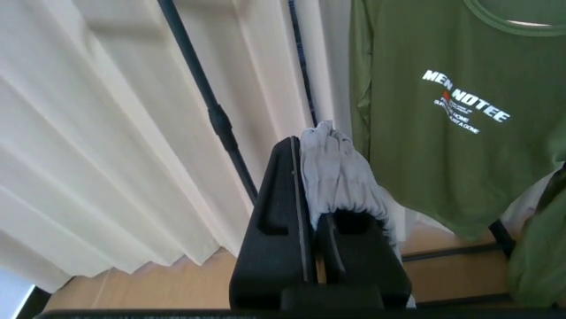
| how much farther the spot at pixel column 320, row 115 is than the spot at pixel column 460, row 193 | 0.13m |
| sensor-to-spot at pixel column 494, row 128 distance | 0.47m |
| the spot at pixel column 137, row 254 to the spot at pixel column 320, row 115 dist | 1.18m |
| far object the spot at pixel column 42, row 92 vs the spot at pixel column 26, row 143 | the spot at pixel column 26, row 143 |
